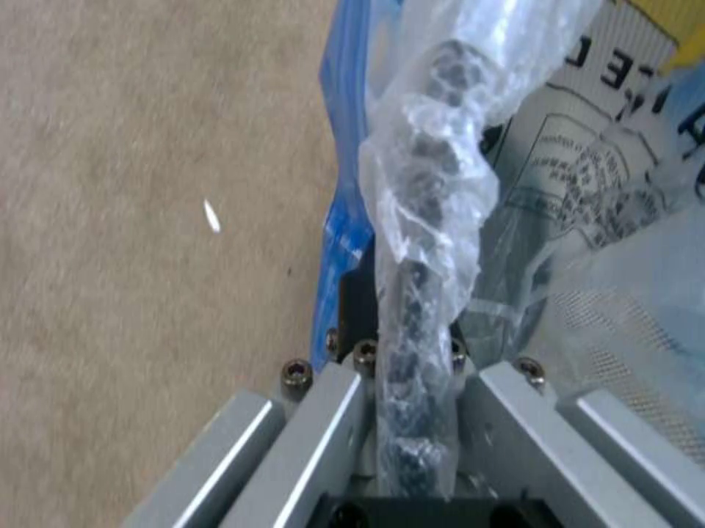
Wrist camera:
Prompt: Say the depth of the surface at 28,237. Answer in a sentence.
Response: I'd estimate 35.9 cm.

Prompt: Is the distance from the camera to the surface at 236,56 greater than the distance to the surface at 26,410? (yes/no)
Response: Yes.

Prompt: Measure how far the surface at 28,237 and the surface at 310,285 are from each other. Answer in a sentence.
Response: It's about 29.0 cm.

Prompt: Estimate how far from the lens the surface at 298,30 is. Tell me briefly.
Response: Looks like 44.3 cm.

